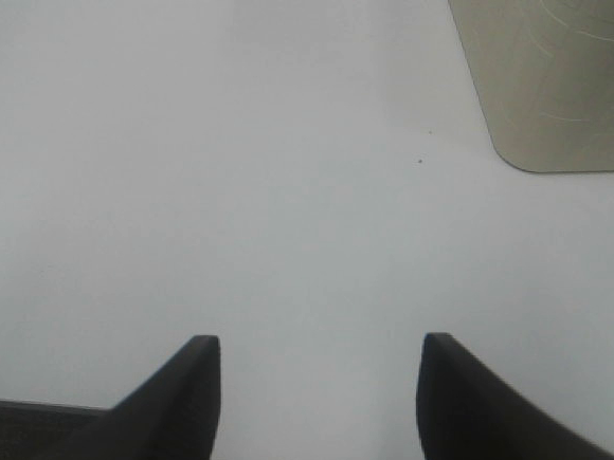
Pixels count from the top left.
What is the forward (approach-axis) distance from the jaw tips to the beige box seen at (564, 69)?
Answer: 0.241 m.
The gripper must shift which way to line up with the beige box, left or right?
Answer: Right.
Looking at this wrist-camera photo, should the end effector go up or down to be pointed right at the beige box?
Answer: Up.
